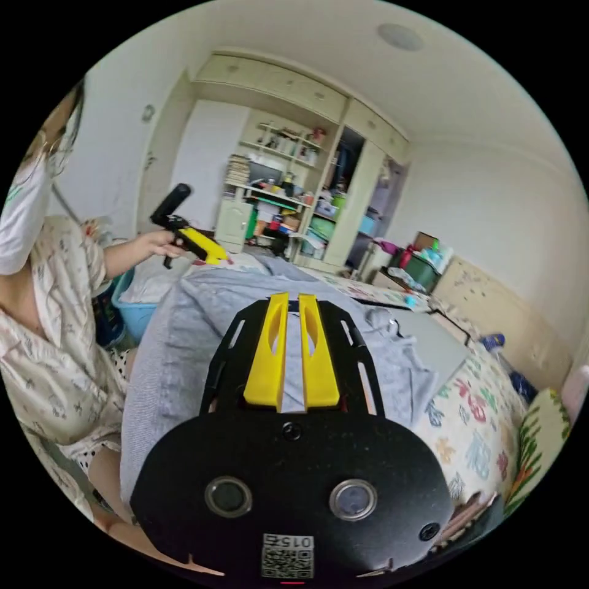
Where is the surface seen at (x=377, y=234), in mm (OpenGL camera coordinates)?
(1752, 1317, -3239)

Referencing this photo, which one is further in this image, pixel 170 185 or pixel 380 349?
pixel 170 185

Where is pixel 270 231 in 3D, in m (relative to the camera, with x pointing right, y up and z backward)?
(-0.451, 1.243, -3.100)

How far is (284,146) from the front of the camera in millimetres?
2452

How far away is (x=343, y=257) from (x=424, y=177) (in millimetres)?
2315

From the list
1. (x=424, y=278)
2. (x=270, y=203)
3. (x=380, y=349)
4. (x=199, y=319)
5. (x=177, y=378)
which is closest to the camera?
(x=177, y=378)

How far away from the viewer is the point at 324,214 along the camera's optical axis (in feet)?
9.472

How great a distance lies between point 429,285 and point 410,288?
22.36 inches

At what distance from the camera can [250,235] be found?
2877mm

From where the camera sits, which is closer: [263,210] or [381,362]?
[381,362]

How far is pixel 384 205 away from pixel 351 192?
973 millimetres

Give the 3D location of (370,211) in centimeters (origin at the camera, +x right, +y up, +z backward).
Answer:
(159.6, 179.1, -315.9)

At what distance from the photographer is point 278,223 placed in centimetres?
303.0

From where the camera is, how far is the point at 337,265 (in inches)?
136.52

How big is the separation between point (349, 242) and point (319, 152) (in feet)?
6.219

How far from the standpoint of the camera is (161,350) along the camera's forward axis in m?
0.280

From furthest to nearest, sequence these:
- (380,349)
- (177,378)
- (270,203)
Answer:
(270,203) → (380,349) → (177,378)

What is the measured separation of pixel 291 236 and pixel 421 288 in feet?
6.641

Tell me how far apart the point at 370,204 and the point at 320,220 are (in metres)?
1.217

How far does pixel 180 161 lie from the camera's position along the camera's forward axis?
7.108 ft

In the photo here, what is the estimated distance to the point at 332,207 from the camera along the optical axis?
2.856 meters

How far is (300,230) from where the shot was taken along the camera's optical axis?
293.3 centimetres
